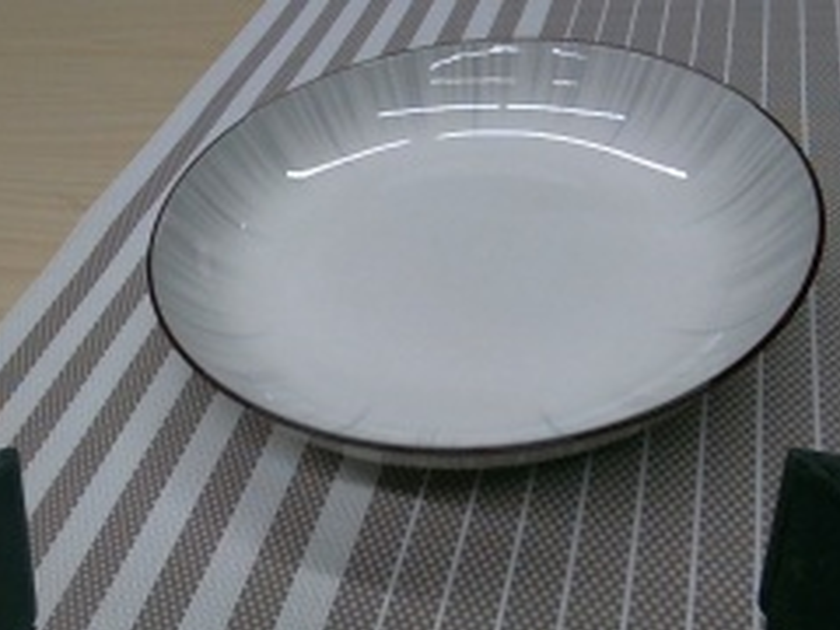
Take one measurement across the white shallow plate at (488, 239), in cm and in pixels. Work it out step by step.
Physical size ≈ 17.5 cm
Opposite edges: (148, 253), (817, 253)
Size in pixels = 817 - 148 = 669 px
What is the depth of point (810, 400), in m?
0.192
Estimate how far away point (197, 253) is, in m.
0.236
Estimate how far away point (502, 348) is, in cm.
21.7
